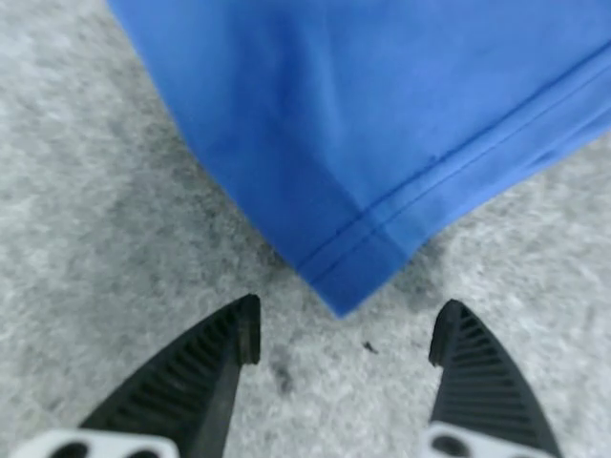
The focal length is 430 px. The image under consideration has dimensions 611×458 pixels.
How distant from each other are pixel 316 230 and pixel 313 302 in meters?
0.022

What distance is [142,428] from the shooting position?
7.9cm

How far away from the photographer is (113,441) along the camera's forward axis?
0.071 metres

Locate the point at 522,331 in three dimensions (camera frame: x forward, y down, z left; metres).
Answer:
(0.129, 0.031, -0.063)

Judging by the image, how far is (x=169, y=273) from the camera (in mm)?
126

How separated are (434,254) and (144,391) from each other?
0.283ft

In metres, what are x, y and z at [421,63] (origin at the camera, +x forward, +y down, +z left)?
(0.132, -0.051, -0.033)

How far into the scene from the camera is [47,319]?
12.4 cm

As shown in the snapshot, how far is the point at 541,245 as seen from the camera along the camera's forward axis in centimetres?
13.1

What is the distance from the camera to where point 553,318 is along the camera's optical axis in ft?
0.426

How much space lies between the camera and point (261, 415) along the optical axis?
0.412 ft

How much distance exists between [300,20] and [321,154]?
4.0 cm

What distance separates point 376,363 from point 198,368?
0.183 ft

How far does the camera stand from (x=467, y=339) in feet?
0.333

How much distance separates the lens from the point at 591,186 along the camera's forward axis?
0.133m

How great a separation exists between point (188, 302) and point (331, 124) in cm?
6.8

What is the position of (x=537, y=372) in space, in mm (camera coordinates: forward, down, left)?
(129, 43, -67)

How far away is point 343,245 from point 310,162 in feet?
0.088
